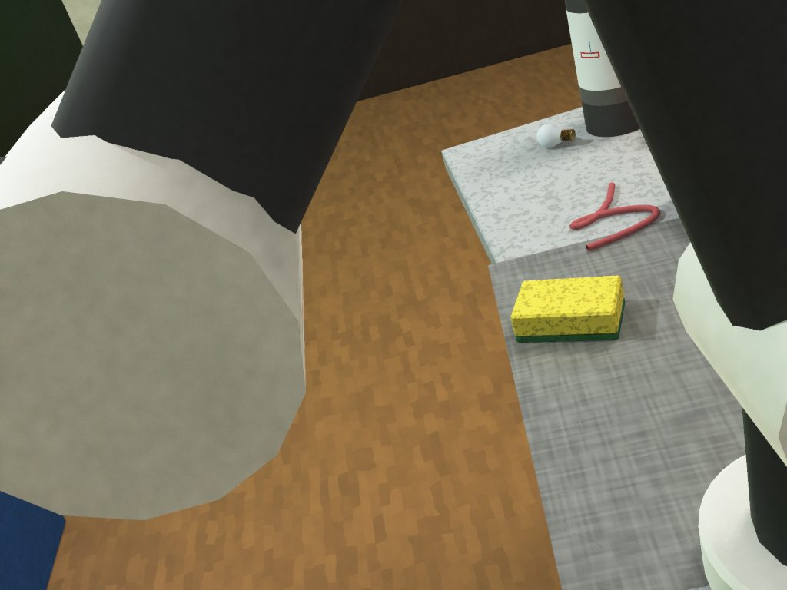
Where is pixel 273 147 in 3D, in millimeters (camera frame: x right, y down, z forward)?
(-33, -40, 236)

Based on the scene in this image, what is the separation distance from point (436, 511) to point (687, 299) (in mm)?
1242

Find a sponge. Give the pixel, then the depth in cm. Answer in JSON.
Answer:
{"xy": [569, 309], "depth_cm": 70.0}

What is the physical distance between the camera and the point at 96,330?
0.217 meters

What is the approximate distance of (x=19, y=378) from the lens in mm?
221

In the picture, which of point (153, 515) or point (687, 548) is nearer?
point (153, 515)

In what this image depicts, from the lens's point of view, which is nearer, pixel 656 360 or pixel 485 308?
pixel 656 360

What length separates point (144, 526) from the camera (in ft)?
5.867

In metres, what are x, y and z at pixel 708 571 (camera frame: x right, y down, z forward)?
(0.175, 0.153, 0.476)

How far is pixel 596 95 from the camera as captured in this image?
3.276 ft

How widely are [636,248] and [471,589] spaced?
83.3cm

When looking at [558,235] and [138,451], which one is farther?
[558,235]

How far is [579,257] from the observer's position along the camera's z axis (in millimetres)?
815

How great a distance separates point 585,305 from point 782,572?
0.293m

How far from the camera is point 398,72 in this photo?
12.090 feet

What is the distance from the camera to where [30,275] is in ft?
0.680

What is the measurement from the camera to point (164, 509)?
0.249 metres

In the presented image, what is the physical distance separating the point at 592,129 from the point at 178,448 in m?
0.882
